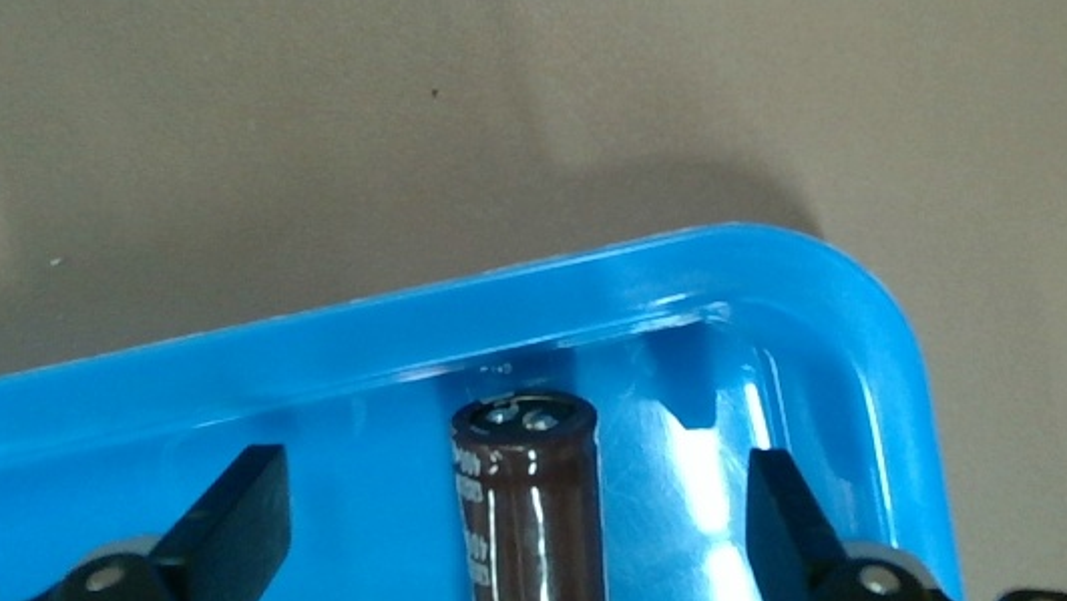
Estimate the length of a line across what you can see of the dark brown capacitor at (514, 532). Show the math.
Physical size ≈ 2.6 cm
Opposite edges: (465, 536), (601, 527)
Size in pixels = sqrt((601 - 465)^2 + (536 - 527)^2) = 136 px
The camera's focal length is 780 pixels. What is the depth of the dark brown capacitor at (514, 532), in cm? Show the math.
Depth = focal length * physical size / size in pixels = 780 * 2.6 / 136 = 14.9 cm
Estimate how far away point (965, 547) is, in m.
0.180
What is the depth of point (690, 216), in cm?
17.1
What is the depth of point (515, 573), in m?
0.147
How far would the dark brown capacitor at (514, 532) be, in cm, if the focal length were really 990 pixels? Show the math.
Depth = focal length * physical size / size in pixels = 990 * 2.6 / 136 = 18.9 cm
